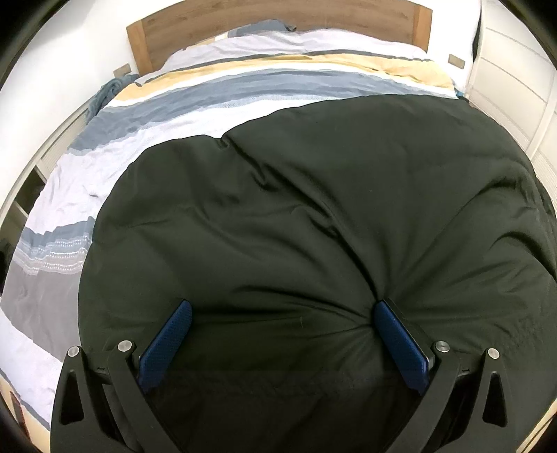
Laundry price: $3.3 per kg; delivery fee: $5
<question>Guess how far point (109, 153) is from the lens. (in inches) Round it.</question>
<answer>15 inches.</answer>
<question>Estimate the distance that separates point (174, 105) and the bed near (139, 115). (in inches) Round it.</question>
<answer>6 inches.</answer>
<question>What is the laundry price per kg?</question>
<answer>The laundry price is $3.3 per kg.</answer>
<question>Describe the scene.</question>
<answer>A large, wrinkled dark green or black cloth is spread over a bed with white, grey and yellow striped bedding. A wooden headboard stands against a white wall at the back. Two black gripper fingers with blue pads reach in from the bottom of the view.</answer>
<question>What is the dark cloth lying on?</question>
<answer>The dark cloth is lying on a bed with striped bedding.</answer>
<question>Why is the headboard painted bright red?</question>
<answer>The headboard isn't red; it is a brown wood colour.</answer>
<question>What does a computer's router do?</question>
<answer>A router passes data between networks, such as between a home's devices and the internet.</answer>
<question>Along the optical axis, what's the offset from point (209, 132) to the bed near (139, 115), in inches? Round it.</question>
<answer>5 inches.</answer>
<question>Give the depth of point (174, 105) relative to the camera. (in inches) Round it.</question>
<answer>19 inches.</answer>
